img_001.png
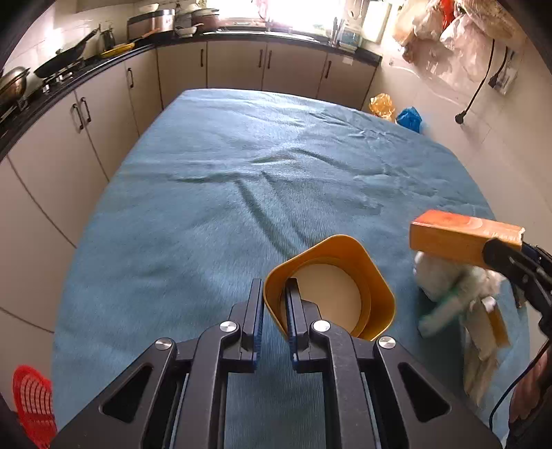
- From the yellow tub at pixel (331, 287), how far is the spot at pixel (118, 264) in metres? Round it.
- 0.16m
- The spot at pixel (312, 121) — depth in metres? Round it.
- 0.30m
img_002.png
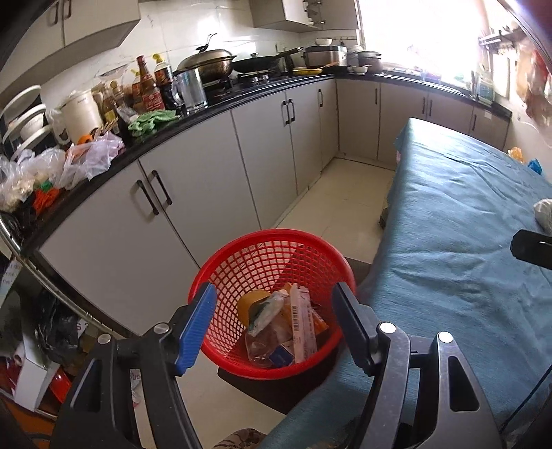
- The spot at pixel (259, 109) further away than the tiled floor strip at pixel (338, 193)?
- Nope
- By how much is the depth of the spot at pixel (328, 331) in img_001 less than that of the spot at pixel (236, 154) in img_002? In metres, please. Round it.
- 0.72m
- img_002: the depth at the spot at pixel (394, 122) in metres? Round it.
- 1.26m
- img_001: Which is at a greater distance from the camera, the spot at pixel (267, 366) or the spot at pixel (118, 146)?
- The spot at pixel (118, 146)
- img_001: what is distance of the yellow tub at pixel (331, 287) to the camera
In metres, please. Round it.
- 0.12m
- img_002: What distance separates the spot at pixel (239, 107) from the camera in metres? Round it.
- 0.71m
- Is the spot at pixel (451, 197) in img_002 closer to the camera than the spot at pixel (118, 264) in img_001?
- Nope
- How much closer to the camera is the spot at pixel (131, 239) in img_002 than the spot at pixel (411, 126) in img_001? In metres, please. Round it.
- 0.12m
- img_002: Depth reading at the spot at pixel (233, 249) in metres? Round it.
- 0.31m
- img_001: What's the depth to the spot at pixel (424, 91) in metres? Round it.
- 0.59m
